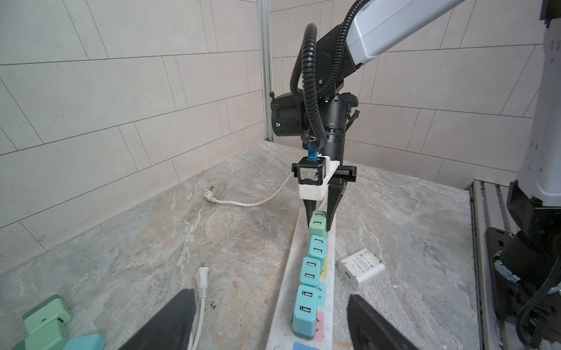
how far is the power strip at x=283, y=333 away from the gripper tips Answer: 212 millimetres
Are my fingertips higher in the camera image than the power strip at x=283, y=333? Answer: yes
